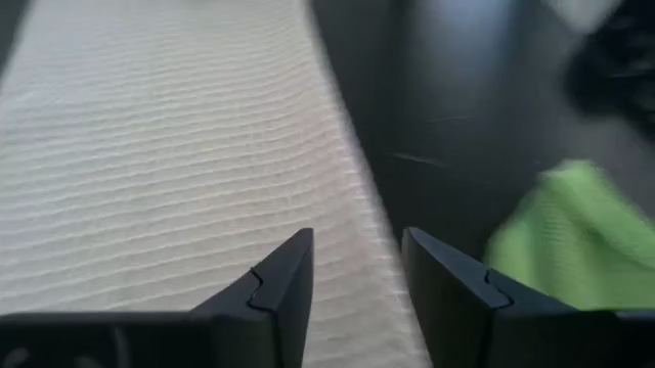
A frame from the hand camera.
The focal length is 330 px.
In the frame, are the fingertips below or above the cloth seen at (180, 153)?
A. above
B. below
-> B
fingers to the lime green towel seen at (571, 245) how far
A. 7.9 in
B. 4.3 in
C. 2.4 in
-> B
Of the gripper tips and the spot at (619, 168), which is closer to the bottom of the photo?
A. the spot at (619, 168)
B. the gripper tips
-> B
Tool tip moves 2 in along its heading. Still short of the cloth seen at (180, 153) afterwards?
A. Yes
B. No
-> A
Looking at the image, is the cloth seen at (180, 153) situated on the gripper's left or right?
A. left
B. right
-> A
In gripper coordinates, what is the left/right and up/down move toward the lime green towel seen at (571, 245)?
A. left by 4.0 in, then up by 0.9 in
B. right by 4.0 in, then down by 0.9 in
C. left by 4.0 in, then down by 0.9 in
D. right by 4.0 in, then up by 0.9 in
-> B
